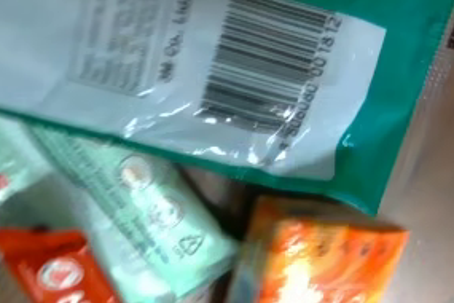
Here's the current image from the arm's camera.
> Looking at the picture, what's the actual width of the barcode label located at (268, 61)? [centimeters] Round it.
3 cm.
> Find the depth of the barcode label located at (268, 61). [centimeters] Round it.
15 cm.
